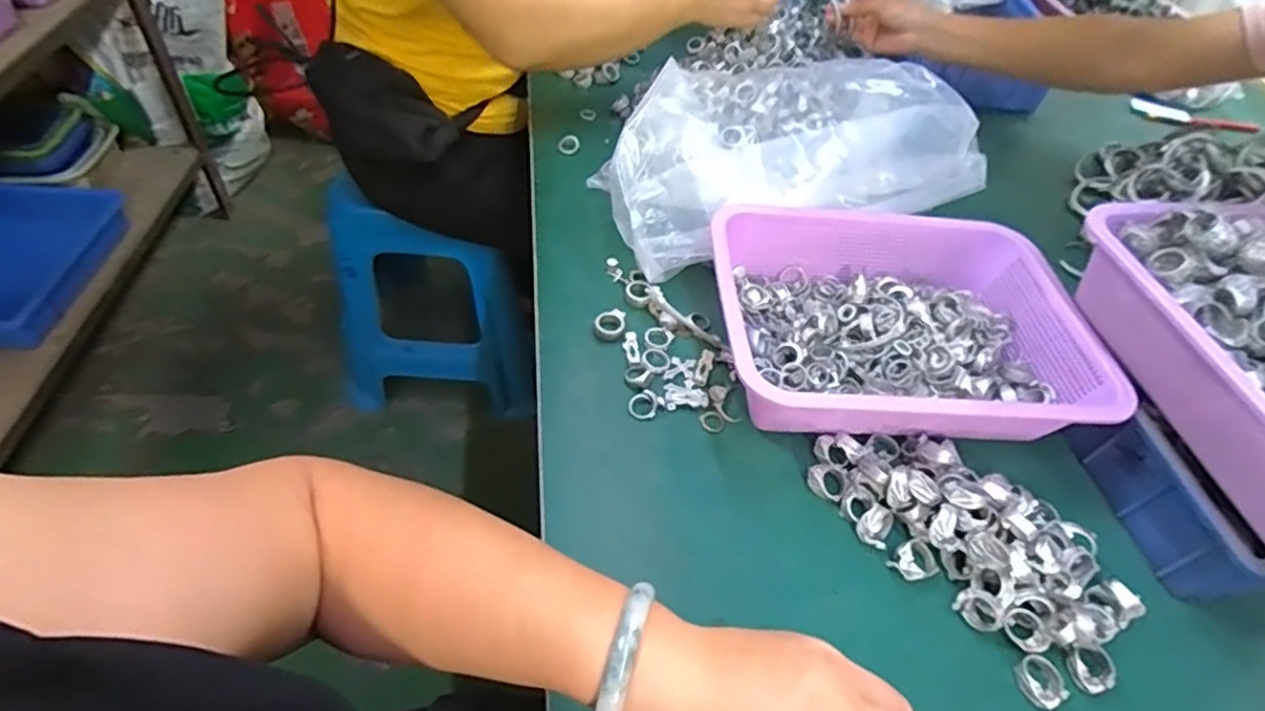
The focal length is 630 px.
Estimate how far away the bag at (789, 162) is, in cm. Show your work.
Edges: (588, 185), (951, 89)
Actual span ≈ 39.0 cm
Span in the image = √((951 - 588)² + (185 - 89)²) = 375 px
Distance = focal length × actual span / span in the image = 630 × 39.0 / 375 = 65.5 cm
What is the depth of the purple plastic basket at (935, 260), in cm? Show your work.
Edges: (729, 347), (1116, 360)
Actual span ≈ 32.9 cm
Span in the image = √((1116 - 729)² + (360 - 347)²) = 387 px
Distance = focal length × actual span / span in the image = 630 × 32.9 / 387 = 53.6 cm
